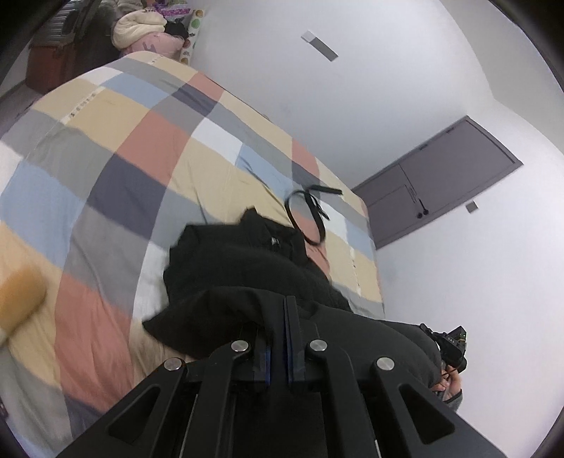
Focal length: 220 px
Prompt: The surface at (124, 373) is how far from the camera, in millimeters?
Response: 240 millimeters.

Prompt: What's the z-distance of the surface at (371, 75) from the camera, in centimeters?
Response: 131.9 centimeters.

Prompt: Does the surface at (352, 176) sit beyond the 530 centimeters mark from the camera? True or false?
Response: False.

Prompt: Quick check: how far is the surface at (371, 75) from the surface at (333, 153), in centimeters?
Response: 93.4 centimeters.

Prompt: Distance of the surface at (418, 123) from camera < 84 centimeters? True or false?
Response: False.

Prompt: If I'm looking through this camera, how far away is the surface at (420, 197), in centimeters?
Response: 158.5 centimeters.

